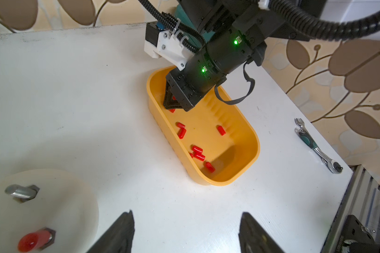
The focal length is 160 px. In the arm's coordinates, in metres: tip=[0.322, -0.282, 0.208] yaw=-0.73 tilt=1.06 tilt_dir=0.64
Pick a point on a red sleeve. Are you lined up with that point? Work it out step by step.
Red sleeve: pixel (34, 240)
Spot straight below the gripper: (147, 229)
Offset right in the picture ≈ -0.095 m
Offset up in the picture ≈ -0.010 m
Picture right, in the arm's axes = (cos(yaw), sin(yaw)) = (cos(-0.73), sin(-0.73)) = (0.745, -0.667)
Picture up, in the arm's axes = (-sin(yaw), cos(yaw)) = (0.667, 0.745)
Move = offset right × picture right + offset up × picture up = -0.095 × (0.745, -0.667) + (-0.010) × (0.667, 0.745) = (-0.077, 0.056) m
Target = tip + move = (0.322, -0.282) + (-0.077, 0.056) = (0.245, -0.226) m
Distance to move = √((-0.077)² + 0.056²) = 0.095 m
Lined up (within 0.02 m)? 0.095 ≥ 0.02, so no
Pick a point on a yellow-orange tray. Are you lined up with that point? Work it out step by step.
Yellow-orange tray: pixel (241, 128)
Spot straight below the gripper: (147, 229)
Offset right in the picture ≈ 0.176 m
Offset up in the picture ≈ 0.180 m
Picture right, in the arm's axes = (cos(yaw), sin(yaw)) = (cos(-0.73), sin(-0.73)) = (0.745, -0.667)
Picture up, in the arm's axes = (-sin(yaw), cos(yaw)) = (0.667, 0.745)
Move = offset right × picture right + offset up × picture up = 0.176 × (0.745, -0.667) + 0.180 × (0.667, 0.745) = (0.251, 0.017) m
Target = tip + move = (0.322, -0.282) + (0.251, 0.017) = (0.573, -0.265) m
Distance to move = √(0.251² + 0.017²) = 0.252 m
Lined up (within 0.02 m)? 0.252 ≥ 0.02, so no
